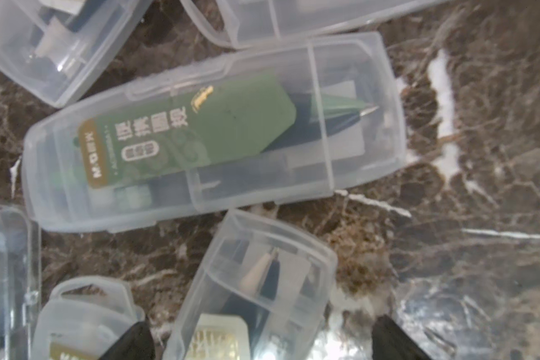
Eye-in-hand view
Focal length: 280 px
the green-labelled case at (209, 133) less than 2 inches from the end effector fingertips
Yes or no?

no

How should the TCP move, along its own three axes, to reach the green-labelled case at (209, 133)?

left 0.7 inches / up 2.3 inches / forward 0.8 inches

